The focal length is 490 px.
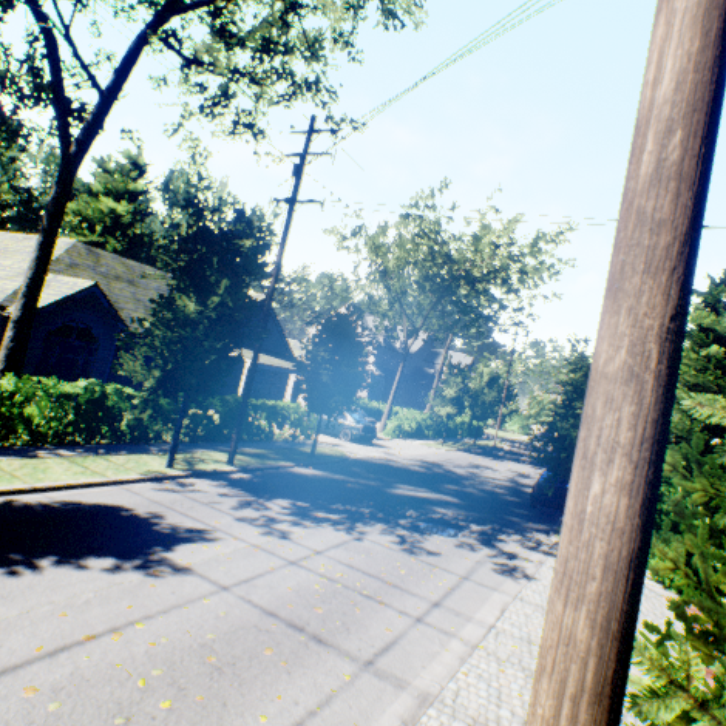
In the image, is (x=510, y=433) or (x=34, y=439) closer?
(x=34, y=439)

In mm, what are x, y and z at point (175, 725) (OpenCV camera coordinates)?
(-1841, 3582, 5226)

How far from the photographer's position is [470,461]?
31.0 metres

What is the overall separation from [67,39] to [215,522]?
1426 centimetres

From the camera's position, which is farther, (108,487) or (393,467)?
(393,467)

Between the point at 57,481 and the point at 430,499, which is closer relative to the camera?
the point at 57,481

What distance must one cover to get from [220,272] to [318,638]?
32.7ft

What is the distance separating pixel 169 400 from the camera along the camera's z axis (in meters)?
17.2

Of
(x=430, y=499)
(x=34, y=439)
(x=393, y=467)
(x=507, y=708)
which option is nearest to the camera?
(x=507, y=708)

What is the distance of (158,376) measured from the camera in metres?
13.8

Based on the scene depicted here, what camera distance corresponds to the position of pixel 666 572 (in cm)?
278

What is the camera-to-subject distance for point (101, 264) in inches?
1140

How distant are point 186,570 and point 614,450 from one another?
8.81m

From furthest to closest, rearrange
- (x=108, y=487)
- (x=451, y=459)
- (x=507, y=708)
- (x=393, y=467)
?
(x=451, y=459) > (x=393, y=467) > (x=108, y=487) > (x=507, y=708)

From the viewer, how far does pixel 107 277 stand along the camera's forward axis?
28.6m

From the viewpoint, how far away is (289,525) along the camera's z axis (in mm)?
11921

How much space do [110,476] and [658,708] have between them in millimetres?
12790

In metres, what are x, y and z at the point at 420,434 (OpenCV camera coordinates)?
(4.53, 5.45, 37.93)

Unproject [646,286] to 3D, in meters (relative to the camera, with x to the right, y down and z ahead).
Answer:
(0.73, -0.20, 1.22)

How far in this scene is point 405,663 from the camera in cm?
704

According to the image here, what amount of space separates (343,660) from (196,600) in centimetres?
241

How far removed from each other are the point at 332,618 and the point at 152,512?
516 centimetres

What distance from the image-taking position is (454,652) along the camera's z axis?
7.59 m
